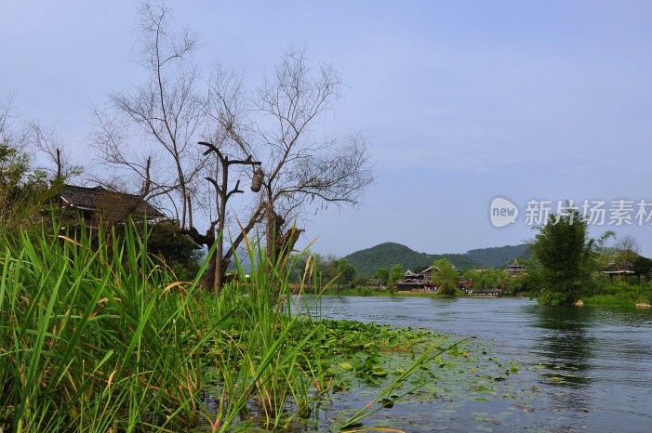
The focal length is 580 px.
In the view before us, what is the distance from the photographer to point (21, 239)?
107 inches

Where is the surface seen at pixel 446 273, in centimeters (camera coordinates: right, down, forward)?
(1492, 706, 7215)

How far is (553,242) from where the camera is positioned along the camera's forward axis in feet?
126

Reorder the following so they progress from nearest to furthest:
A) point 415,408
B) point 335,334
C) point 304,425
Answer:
point 304,425 → point 415,408 → point 335,334

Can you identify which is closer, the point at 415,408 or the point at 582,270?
the point at 415,408

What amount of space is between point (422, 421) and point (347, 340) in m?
4.08

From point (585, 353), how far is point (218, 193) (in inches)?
467

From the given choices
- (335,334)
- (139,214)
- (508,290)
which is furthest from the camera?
(508,290)

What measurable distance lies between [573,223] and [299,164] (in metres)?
26.3

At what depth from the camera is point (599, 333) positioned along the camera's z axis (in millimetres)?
13144

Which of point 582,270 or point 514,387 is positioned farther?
point 582,270

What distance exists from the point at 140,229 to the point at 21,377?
528 inches

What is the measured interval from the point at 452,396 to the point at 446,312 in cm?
1923

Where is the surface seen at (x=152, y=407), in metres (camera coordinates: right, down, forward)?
(-0.95, 1.04, 3.18)

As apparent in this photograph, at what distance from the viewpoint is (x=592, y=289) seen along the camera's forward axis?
1463 inches

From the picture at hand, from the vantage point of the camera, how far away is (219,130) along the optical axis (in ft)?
61.4

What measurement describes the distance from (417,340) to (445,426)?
5240mm

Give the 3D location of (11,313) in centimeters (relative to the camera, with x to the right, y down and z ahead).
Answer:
(-127, 39, 236)

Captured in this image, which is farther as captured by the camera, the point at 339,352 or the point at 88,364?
the point at 339,352

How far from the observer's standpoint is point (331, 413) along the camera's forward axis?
3885 millimetres

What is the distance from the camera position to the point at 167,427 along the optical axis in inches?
128

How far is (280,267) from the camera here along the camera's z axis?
3.45 m

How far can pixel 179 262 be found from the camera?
23.1 m
